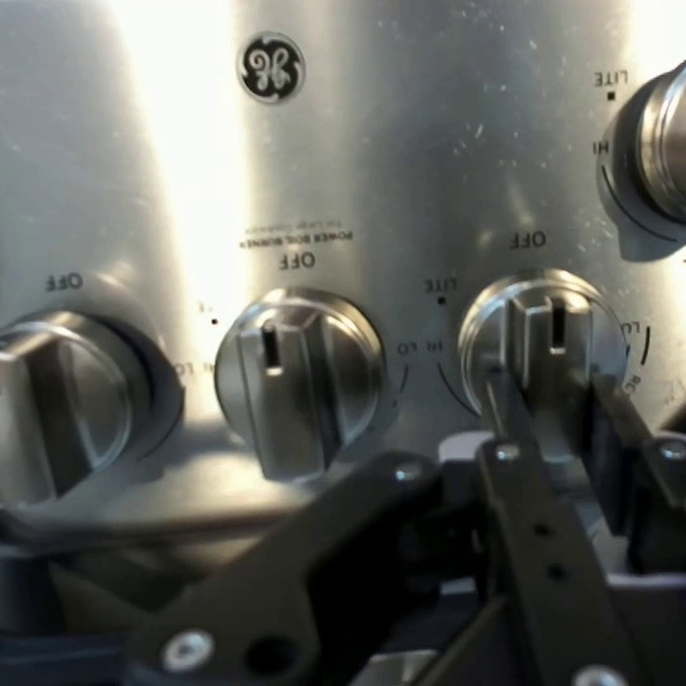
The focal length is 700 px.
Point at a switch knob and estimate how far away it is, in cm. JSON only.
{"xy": [298, 355], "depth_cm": 15.3}
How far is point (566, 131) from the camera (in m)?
0.178
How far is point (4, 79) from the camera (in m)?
0.169
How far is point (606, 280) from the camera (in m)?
0.190
